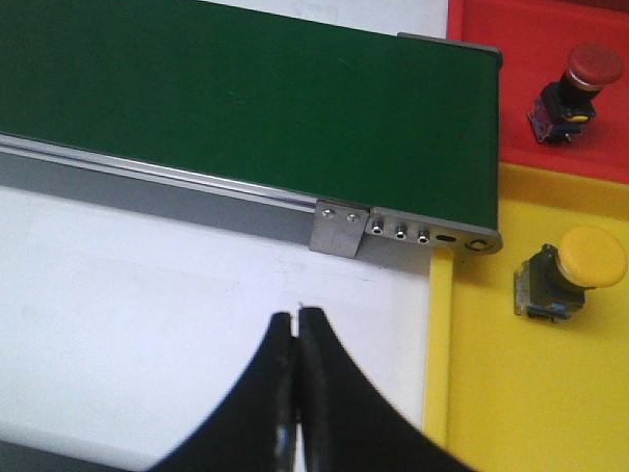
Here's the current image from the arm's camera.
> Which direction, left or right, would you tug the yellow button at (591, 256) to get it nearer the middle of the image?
Left.
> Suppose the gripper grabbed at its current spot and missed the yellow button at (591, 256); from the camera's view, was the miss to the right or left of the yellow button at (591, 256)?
Left.
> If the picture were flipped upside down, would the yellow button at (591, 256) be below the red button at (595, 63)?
No.
